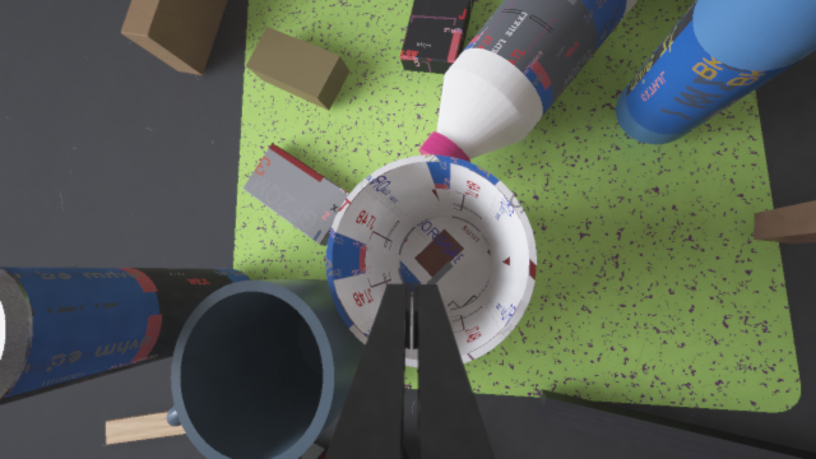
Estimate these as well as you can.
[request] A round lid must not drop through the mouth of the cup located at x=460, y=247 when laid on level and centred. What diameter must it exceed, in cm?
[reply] 8.2
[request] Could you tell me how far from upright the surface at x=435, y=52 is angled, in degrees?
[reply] 88
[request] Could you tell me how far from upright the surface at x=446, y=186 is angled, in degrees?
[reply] 7
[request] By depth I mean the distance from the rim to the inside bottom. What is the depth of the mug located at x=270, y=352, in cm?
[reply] 8.8
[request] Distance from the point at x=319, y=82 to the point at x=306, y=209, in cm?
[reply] 9.2
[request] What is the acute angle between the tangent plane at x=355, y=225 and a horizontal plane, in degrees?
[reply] 84
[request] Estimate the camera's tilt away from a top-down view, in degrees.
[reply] 14
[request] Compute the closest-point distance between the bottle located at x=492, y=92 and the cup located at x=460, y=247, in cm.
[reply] 1.1
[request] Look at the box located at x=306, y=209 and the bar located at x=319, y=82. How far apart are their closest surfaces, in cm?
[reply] 4.2
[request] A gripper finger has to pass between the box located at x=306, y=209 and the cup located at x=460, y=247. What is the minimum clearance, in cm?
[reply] 4.3
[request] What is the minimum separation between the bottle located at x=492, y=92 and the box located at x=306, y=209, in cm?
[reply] 5.7
